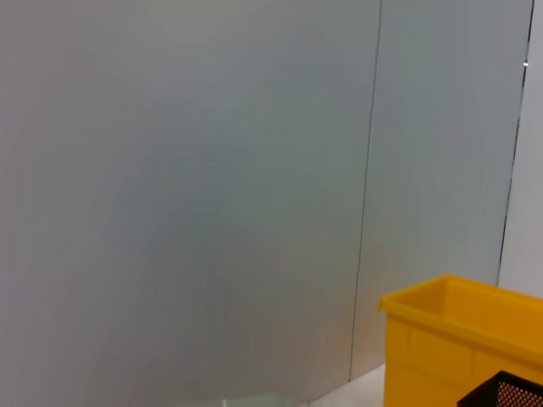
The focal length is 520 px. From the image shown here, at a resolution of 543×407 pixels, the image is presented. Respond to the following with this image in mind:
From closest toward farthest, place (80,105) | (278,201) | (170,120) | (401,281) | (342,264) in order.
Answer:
(80,105) < (170,120) < (278,201) < (342,264) < (401,281)

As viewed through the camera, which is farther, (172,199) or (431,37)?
(431,37)

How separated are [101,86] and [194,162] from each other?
8.7 centimetres

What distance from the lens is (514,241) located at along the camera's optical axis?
843 mm

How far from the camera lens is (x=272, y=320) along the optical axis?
1.547ft

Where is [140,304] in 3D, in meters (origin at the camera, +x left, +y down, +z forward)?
(0.089, 0.070, 0.367)

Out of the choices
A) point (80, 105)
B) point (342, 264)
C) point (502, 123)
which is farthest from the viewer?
point (502, 123)

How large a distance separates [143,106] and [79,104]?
0.143 ft

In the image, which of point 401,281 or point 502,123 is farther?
point 502,123

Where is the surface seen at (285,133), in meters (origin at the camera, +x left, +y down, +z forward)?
(-0.017, -0.062, 0.444)

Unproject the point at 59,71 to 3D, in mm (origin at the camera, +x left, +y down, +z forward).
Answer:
(119, -78, 303)

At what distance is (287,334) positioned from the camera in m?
0.489

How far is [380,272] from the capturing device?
1.948ft

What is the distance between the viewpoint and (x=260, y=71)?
41.2 cm

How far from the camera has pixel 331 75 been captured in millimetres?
475

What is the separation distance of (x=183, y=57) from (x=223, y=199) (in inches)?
4.37

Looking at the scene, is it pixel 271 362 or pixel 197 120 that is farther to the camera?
pixel 271 362

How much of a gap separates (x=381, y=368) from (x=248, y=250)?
0.287 metres

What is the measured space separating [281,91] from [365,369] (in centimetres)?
34.8

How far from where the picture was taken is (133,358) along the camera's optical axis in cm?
37.1

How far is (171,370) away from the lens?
1.304ft

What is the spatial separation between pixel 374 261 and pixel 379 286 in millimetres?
35

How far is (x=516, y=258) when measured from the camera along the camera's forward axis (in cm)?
84.3
